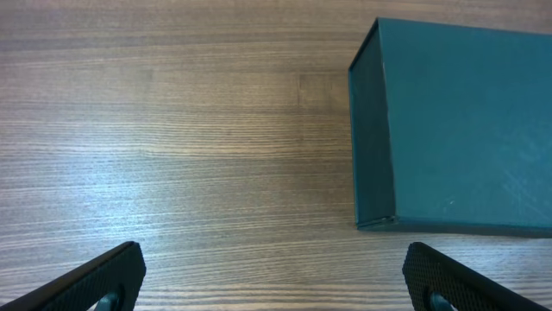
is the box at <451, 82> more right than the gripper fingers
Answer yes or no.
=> yes
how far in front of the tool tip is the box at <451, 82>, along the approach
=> 168 mm
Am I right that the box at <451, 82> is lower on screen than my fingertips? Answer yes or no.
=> no
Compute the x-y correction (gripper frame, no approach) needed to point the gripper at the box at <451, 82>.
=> 149 mm right / 25 mm up
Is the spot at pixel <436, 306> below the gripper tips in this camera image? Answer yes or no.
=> yes
